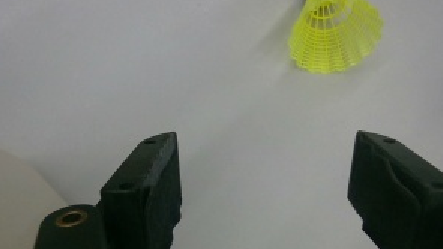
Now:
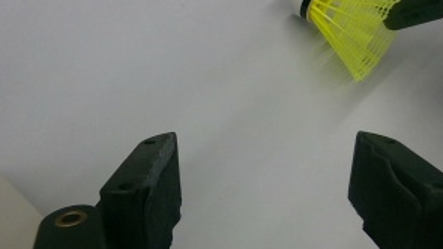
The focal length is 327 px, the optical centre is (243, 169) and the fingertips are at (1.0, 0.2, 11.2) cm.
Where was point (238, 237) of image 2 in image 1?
[241, 235]
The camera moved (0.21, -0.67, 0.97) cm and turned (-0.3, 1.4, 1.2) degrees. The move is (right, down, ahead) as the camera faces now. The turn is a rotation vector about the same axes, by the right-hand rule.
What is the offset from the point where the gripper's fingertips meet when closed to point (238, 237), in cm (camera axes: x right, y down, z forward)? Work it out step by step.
Same point in image 1: (241, 235)
Lens distortion: small
Corrected for the turn = (241, 235) rotated by (0.3, -1.4, -1.2) degrees = (234, 233)
Disparity in x = 234 - 238 = -4 px, too small to triangulate
Estimated depth ~ 22.1 cm
Right of the camera = (x - centre x) * depth / focal length = (238 - 243) * 22.1 / 327 = -0.3 cm
Down from the camera = (y - centre y) * depth / focal length = (237 - 169) * 22.1 / 327 = 4.6 cm
From the fingertips = (right, down, depth) - fingertips = (-0.3, 4.6, 22.1) - (1.0, 0.2, 11.2) = (-1.3, 4.4, 10.9) cm
Between the fingers? no
